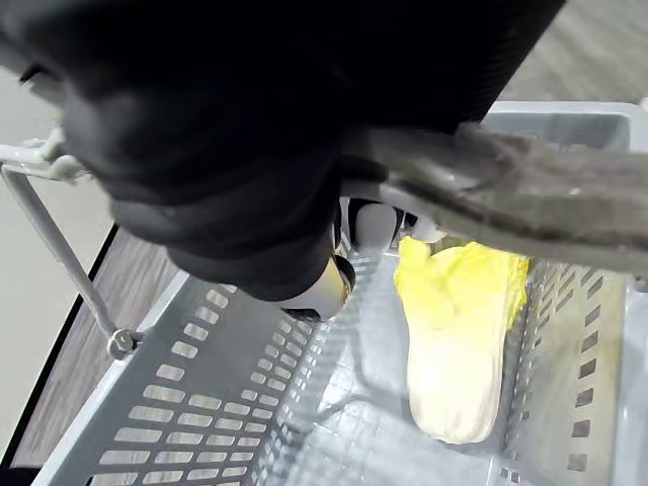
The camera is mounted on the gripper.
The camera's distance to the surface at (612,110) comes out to 16 cm.
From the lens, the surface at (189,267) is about 7 cm away.
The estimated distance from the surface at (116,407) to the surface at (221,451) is 12 cm.
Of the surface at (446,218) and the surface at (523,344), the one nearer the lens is the surface at (446,218).
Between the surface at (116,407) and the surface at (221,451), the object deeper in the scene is the surface at (221,451).
